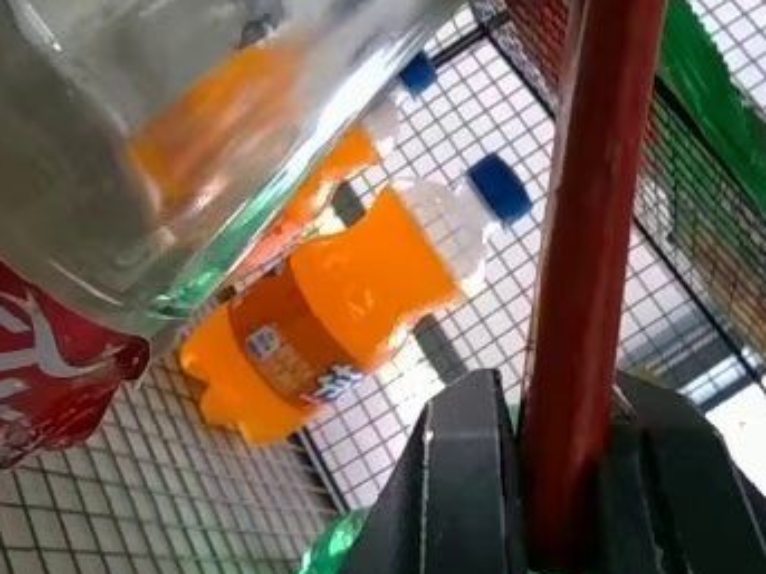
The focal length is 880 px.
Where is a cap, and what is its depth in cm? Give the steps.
Location: (501, 193)
Edge pixels: (481, 159), (519, 217)
Apparent size = √((519 − 481)² + (217 − 159)²) = 69 px
True size ≈ 2.9 cm
Depth = focal length × true size / apparent size = 880 × 2.9 / 69 = 37.0 cm
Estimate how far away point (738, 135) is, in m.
0.23
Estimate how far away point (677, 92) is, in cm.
24.1
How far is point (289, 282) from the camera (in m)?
0.36
